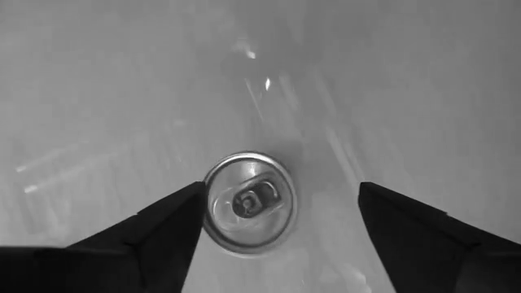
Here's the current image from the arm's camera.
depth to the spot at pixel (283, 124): 0.26 m
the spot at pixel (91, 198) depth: 0.28 m
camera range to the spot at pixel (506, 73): 0.24 m
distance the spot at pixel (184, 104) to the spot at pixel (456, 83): 0.27 m
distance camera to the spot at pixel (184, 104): 0.27 m
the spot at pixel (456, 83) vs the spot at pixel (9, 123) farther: the spot at pixel (9, 123)
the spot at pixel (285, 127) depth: 0.26 m
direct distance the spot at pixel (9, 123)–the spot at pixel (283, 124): 0.30 m
